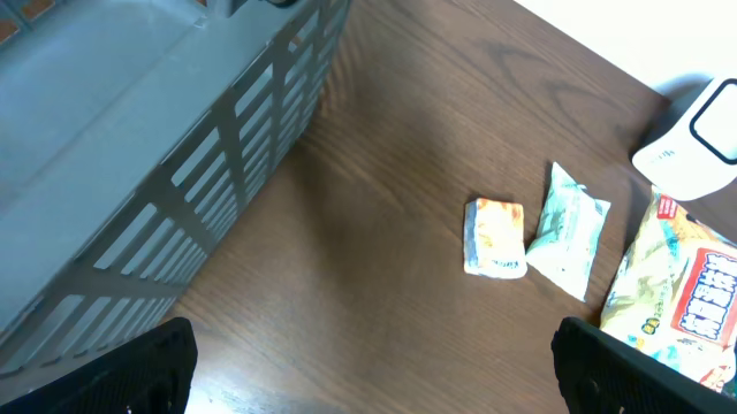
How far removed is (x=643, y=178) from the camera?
46.1 cm

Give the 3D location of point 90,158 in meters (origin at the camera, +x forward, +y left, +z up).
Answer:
(0.077, 0.059, 0.010)

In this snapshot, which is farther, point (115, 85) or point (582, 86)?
point (582, 86)

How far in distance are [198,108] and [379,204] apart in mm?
295

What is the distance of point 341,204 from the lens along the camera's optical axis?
14.41 inches

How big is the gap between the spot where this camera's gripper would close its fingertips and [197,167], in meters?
0.093

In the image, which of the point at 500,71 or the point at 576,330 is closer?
the point at 576,330

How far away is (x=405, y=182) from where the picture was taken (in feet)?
1.273

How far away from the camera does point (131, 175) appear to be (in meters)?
0.079

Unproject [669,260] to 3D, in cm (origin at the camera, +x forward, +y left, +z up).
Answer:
(36.8, -29.7, -5.2)

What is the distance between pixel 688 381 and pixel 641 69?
578 millimetres

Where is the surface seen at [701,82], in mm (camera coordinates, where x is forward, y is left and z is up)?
(475, -424, 161)

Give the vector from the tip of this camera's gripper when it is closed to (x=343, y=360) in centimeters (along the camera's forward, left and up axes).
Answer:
(23.2, 2.3, -10.0)

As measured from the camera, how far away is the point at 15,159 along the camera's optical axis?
0.285 meters

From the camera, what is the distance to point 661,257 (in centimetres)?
37.6

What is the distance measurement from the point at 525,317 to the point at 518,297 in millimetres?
21

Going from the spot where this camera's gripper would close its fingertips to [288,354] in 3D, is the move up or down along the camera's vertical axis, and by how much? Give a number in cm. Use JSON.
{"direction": "down", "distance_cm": 9.2}

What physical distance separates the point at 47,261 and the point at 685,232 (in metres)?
0.476

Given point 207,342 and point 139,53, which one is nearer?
point 207,342

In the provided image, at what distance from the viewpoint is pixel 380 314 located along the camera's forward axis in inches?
13.58

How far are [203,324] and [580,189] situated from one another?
1.308 ft

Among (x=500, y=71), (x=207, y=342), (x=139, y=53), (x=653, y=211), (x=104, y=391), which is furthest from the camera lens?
(x=500, y=71)

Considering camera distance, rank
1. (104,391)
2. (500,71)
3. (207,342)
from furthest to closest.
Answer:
(500,71), (207,342), (104,391)

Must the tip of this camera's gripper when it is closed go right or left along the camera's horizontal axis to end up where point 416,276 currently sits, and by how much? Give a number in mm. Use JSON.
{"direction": "right", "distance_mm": 45}

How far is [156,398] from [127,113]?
0.063 m

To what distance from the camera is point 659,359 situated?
336mm

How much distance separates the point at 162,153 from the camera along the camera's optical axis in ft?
0.266
